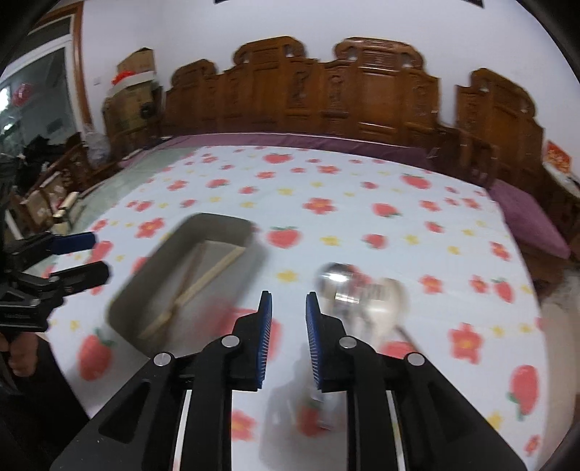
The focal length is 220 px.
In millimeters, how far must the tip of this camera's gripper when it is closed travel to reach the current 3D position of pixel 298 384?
115

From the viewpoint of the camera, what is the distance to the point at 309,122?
1.184 metres

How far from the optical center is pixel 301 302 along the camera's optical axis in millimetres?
260

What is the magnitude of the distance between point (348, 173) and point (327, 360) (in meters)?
0.511

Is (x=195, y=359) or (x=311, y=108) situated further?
(x=311, y=108)

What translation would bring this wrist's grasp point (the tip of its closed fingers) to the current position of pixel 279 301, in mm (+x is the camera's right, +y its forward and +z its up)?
(-12, 133, -32)

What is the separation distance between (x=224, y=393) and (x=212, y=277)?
9.98 inches

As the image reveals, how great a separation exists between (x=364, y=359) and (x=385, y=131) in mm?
1277

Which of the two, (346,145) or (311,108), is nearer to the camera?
(346,145)

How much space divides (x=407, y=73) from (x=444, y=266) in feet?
3.876

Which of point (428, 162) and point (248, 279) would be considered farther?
point (428, 162)

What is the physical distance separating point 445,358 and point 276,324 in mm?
204

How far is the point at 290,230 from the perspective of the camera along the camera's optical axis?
1.183ft

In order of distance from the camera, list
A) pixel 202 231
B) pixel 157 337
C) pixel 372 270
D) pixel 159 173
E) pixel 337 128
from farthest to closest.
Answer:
pixel 337 128 > pixel 159 173 > pixel 202 231 > pixel 372 270 > pixel 157 337

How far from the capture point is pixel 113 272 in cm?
30.8

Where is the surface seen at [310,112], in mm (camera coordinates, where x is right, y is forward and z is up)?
(132, 1153, 784)

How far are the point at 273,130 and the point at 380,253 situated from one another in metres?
1.245

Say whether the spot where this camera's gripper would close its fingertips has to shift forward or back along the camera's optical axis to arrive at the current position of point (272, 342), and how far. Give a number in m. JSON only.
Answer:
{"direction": "forward", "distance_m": 0.094}

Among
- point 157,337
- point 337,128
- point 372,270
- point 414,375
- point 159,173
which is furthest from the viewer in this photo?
point 337,128

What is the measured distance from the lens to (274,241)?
344 mm

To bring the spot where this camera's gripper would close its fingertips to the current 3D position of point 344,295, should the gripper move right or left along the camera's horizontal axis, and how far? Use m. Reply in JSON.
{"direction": "right", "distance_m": 0.064}

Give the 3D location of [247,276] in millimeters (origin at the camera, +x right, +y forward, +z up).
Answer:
(-54, 292, -42)

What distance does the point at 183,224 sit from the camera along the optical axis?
0.304 m

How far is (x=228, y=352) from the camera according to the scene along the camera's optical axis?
6.9 cm

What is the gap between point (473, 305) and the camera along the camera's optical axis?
0.222 meters

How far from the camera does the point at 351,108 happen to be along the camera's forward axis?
3.456 ft

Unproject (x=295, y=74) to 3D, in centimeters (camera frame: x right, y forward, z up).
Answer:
(4.3, 107.1, 103.1)
